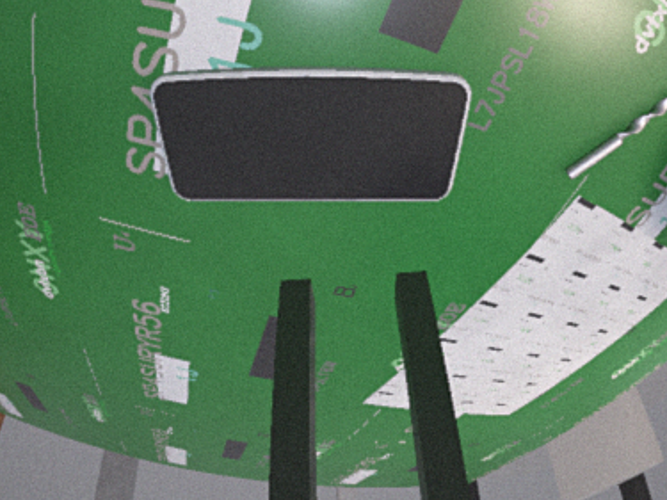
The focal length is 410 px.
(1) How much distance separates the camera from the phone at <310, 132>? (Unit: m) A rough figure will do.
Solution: 0.18m
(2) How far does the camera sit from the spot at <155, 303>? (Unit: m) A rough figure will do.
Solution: 0.29m
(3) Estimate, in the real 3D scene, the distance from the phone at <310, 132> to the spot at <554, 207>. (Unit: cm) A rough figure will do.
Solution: 16cm
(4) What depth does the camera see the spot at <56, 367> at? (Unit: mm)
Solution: 388mm
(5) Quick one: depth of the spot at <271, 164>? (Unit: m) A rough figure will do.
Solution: 0.20m
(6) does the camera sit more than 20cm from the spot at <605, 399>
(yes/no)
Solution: Yes
